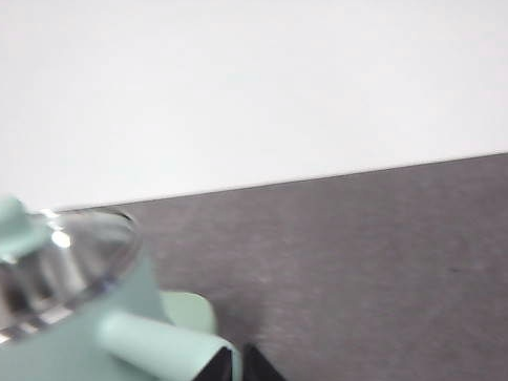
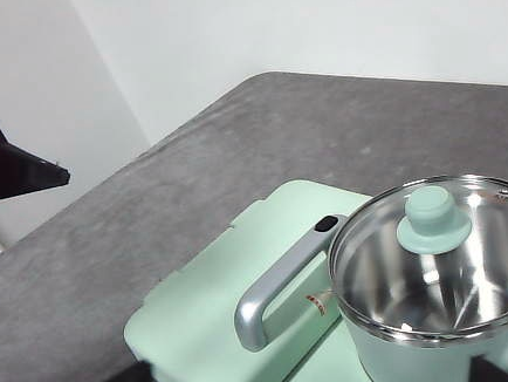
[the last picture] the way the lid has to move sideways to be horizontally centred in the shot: left.
